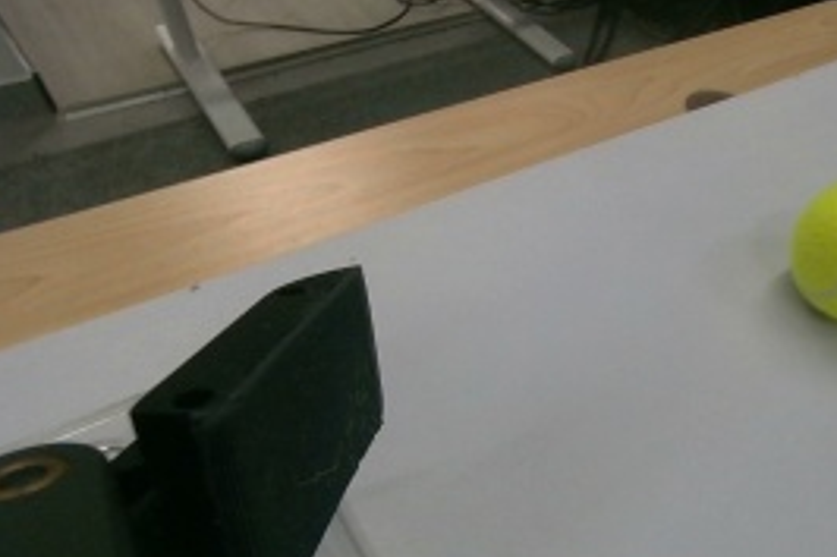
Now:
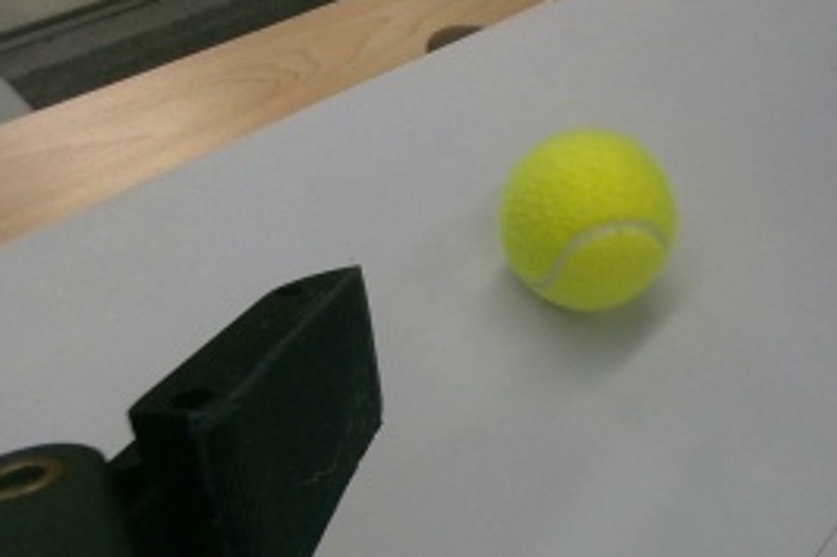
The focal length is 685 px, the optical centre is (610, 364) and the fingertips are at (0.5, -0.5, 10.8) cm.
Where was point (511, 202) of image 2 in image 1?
[812, 224]
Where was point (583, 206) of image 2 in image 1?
out of view
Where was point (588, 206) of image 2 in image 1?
out of view
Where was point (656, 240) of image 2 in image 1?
out of view
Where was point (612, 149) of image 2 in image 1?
out of view
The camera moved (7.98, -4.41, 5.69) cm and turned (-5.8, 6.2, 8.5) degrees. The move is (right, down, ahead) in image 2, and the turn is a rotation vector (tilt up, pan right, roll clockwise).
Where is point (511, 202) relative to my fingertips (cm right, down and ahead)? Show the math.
In image 1: (812, 224)
Lens distortion: small
Without the rotation = (812, 224) rotated by (5.8, -6.2, -8.5) degrees = (710, 131)
Shift in x = 710 - 511 = 199 px
Pixels from centre = 710 - 610 = 100 px
Depth = (focal length * move right - pixels from centre * move ahead) / shift = (685 * 7.98 - 100 * 5.69) / 199 = (5466.3 - 569) / 199 = 4897.3 / 199 = 24.6 cm
Right of the camera = (x - centre x) * depth / focal length = (511 - 610) * 24.6 / 685 = -3.6 cm
Down from the camera = (y - centre y) * depth / focal length = (202 - 364) * 24.6 / 685 = -5.8 cm
From the fingertips = (right, down, depth) - fingertips = (-3.6, -5.8, 24.6) - (0.5, -0.5, 10.8) = (-4.1, -5.3, 13.8) cm
Between the fingers? no
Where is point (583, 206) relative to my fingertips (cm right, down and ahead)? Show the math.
In image 1: out of view, so can't triangulate
Depth: about 22.9 cm
Right of the camera = (x - centre x) * depth / focal length = (583 - 610) * 22.9 / 685 = -0.9 cm
Down from the camera = (y - centre y) * depth / focal length = (206 - 364) * 22.9 / 685 = -5.3 cm
From the fingertips = (right, down, depth) - fingertips = (-0.9, -5.3, 22.9) - (0.5, -0.5, 10.8) = (-1.4, -4.8, 12.1) cm
Between the fingers? no
